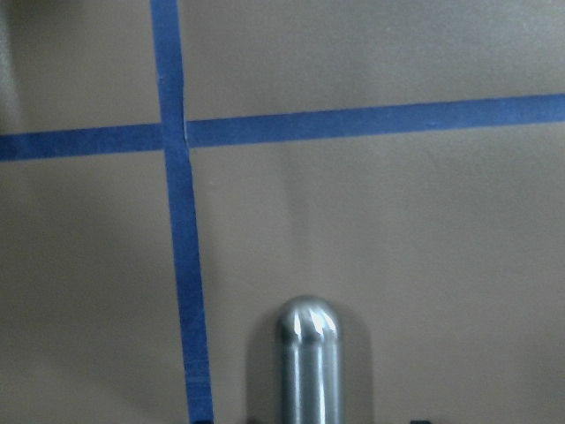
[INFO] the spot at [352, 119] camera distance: 148 mm
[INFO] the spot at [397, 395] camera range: 156 mm
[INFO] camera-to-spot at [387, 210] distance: 150 mm
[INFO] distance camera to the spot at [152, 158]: 152 mm
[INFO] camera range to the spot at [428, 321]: 153 mm
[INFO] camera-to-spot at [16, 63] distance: 150 mm
